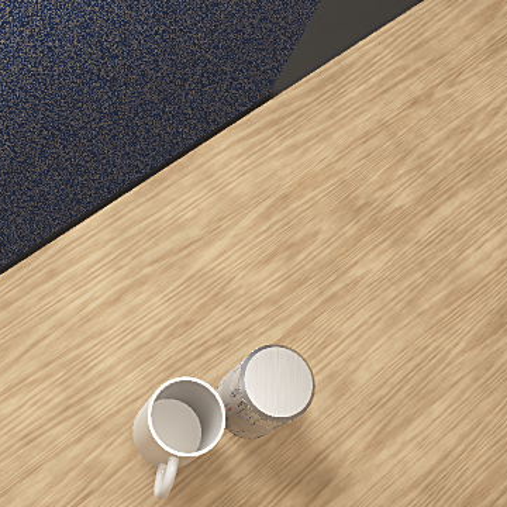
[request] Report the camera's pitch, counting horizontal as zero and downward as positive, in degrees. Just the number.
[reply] 64
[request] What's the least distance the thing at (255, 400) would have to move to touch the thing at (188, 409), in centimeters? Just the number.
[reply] 1.7
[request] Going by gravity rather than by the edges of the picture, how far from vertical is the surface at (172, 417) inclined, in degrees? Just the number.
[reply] 90
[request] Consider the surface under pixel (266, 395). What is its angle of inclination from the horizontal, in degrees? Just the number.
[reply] 0
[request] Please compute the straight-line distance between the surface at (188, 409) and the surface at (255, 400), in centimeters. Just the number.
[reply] 11.4
